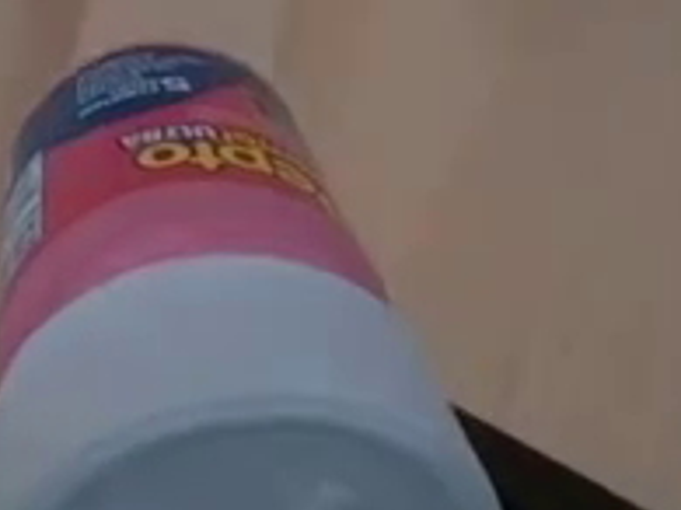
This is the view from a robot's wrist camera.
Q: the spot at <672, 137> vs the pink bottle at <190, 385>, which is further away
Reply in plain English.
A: I think the spot at <672, 137>.
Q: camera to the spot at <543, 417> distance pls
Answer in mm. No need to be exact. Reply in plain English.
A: Around 316 millimetres.
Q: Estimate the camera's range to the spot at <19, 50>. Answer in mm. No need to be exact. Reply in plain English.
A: Around 244 millimetres.
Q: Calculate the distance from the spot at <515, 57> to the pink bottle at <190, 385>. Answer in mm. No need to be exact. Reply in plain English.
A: That's roughly 238 millimetres.
